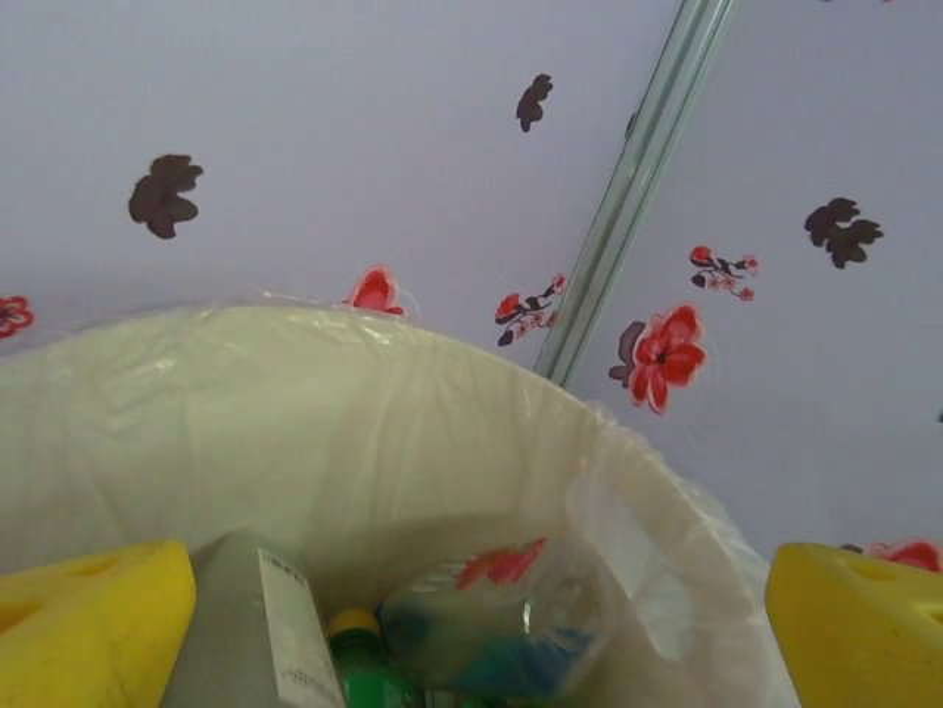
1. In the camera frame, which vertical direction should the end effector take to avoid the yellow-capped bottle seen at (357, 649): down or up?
up
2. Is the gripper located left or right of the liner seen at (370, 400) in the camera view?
right
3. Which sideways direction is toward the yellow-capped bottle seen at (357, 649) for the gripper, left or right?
left
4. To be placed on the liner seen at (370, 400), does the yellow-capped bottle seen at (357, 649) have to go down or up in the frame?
up
